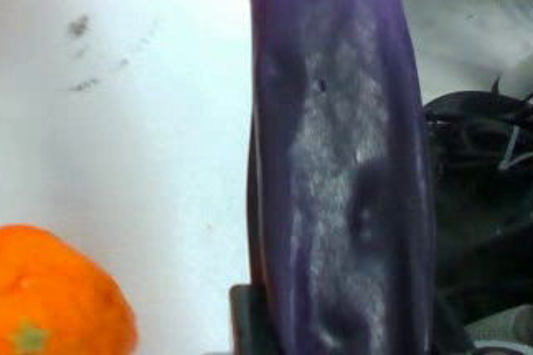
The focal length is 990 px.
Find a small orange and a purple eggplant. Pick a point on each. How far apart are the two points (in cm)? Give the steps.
Small orange: pixel (25, 322), depth ≈ 25.4 cm
Purple eggplant: pixel (340, 136), depth ≈ 16.8 cm
Gap across the image ≈ 7.7 cm
Depth gap = 25.4 - 16.8 = 8.6 cm
Straight-line distance = √(gap across the image² + depth gap²) = √(7.7² + 8.6²) = 11.5 cm
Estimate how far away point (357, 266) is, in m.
0.16
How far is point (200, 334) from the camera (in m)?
0.31
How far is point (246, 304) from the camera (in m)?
0.18
